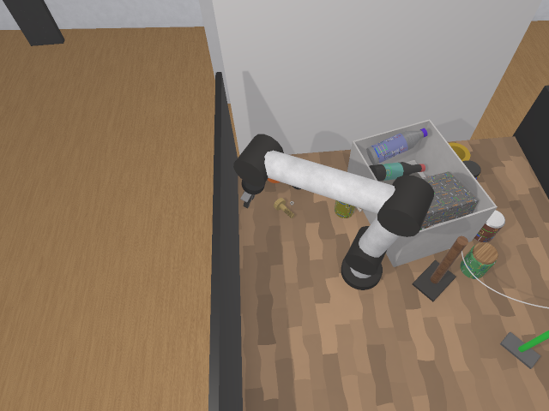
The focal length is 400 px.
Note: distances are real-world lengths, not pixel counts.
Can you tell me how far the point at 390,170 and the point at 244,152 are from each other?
1.901 feet

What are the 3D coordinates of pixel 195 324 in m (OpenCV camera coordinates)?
(-0.432, 0.652, 2.203)

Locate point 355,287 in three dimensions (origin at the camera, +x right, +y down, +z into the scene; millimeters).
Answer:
(266, 269, 1326)

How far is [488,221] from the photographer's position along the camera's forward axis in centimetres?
133.3

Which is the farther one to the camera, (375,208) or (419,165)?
(419,165)

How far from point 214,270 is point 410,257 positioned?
0.723m

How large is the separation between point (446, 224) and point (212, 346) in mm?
786

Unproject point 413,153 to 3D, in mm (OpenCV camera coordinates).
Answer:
(543, -203, 1586)

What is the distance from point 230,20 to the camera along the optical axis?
145.9 centimetres

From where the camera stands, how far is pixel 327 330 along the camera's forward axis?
1.270 m

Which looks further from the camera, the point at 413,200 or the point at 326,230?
the point at 326,230

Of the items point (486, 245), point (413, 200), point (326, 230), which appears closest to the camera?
point (413, 200)

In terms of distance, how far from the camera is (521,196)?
151.1cm

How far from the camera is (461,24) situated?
1.535m

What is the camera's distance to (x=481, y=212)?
123.0 cm

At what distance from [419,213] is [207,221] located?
180.7 centimetres

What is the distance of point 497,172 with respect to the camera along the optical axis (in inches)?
62.06

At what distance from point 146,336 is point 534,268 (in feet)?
6.026

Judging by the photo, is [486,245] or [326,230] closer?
[486,245]

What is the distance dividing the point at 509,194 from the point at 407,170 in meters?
0.418

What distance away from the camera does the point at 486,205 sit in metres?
1.272

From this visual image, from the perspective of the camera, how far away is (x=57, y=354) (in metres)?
2.150

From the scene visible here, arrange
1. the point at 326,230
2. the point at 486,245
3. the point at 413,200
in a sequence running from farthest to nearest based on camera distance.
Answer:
the point at 326,230 > the point at 486,245 > the point at 413,200
